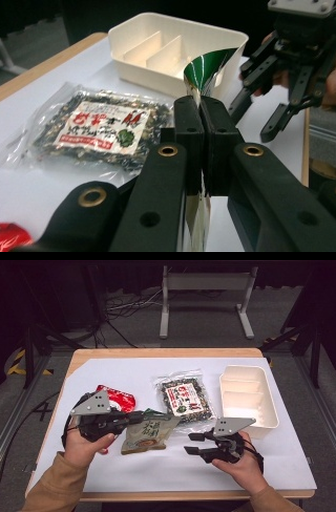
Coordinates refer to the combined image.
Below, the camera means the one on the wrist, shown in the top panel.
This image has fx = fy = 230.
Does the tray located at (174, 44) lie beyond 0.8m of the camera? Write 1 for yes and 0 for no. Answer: 0
